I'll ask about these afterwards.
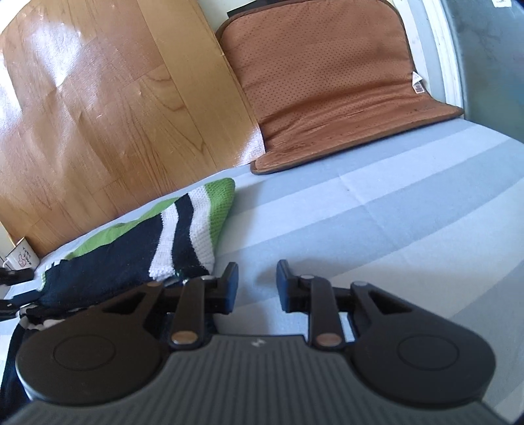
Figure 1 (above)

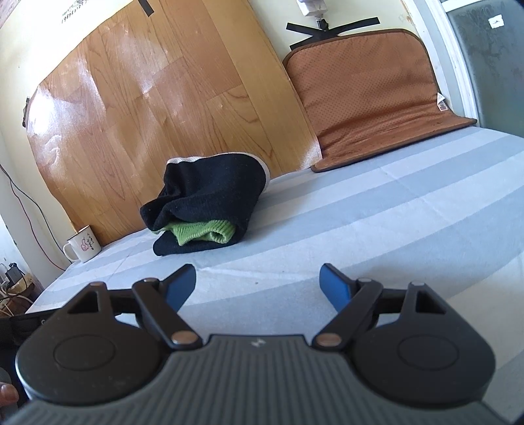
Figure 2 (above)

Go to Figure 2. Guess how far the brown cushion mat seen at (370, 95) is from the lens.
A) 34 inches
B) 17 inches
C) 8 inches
B)
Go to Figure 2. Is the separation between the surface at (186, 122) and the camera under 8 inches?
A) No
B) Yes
A)
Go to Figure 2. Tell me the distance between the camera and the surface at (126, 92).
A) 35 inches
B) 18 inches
B)
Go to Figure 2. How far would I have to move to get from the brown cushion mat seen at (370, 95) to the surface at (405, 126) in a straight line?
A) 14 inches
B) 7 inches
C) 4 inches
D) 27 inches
C)
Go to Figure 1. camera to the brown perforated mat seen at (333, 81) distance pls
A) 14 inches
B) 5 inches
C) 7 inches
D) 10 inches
A)
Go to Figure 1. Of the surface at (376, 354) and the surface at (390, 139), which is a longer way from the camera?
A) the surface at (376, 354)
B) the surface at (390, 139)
B)
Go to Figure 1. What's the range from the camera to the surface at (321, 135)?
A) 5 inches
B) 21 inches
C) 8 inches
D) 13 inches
D)
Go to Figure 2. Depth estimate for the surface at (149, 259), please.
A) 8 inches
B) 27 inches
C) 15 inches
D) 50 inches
C)
